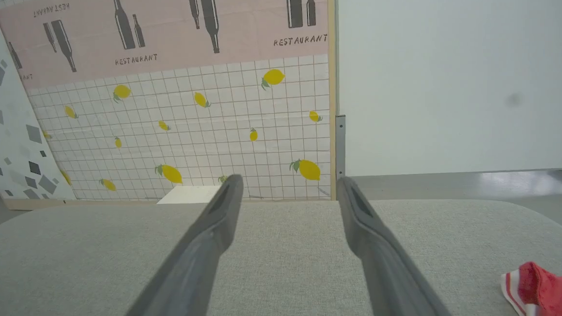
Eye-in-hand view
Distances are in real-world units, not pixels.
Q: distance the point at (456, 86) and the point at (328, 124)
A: 56.7 centimeters.
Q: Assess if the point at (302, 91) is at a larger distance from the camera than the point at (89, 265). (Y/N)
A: Y.
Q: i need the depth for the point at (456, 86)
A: 95.4 centimeters.
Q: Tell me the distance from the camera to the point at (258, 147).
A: 95.5 centimeters.
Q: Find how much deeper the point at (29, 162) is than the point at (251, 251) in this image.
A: 82.0 centimeters.
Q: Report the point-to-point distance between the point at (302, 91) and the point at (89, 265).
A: 74.5 centimeters.
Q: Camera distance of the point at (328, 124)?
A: 88.9 centimeters.
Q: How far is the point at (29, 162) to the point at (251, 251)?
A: 148.0 centimeters.
